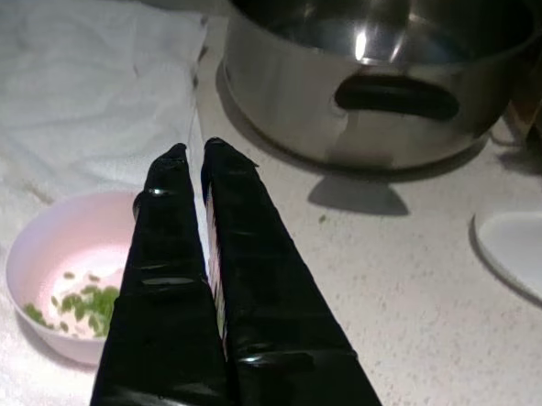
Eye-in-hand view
Depth reading at the surface at 11,297?
Answer:
32.3 centimetres
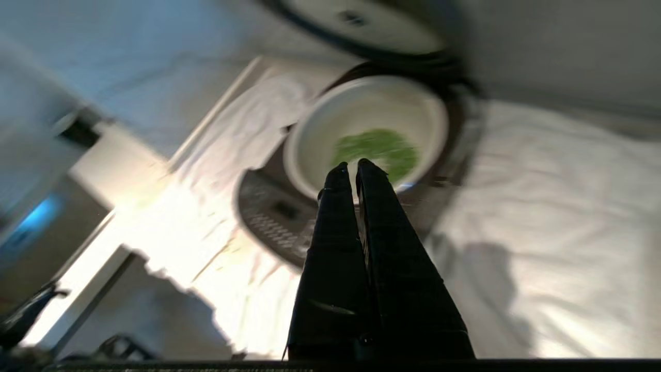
Depth reading at the pot at 361,129?
Answer:
58.0 centimetres
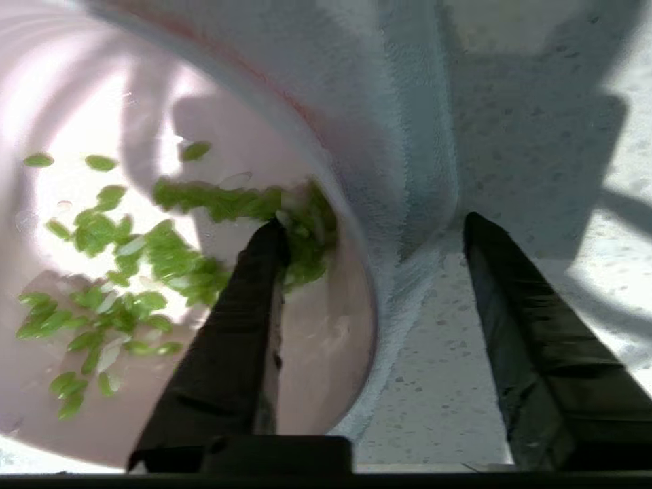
Depth reading at the surface at 207,236?
Answer:
14.1 centimetres
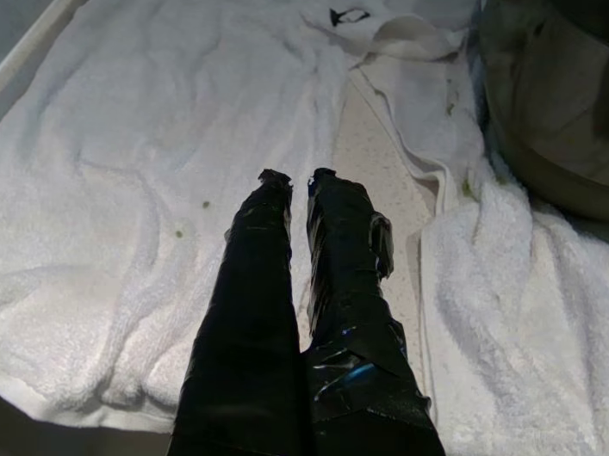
Depth reading at the surface at 422,278?
Answer:
39.8 centimetres
